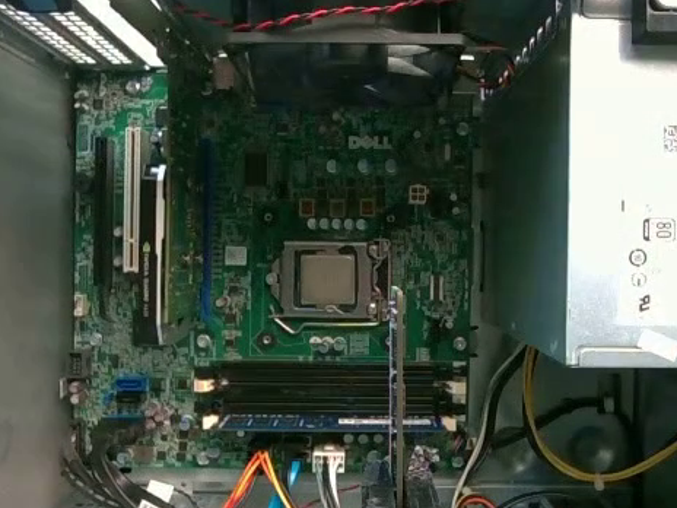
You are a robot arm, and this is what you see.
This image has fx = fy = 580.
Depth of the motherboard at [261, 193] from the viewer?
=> Around 14 inches.
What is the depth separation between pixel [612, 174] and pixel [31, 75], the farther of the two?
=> Around 4 inches.
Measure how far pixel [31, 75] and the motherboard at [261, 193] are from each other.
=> Around 6 inches.
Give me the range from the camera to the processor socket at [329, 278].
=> Around 14 inches.
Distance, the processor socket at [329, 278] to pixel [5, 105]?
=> Around 8 inches.
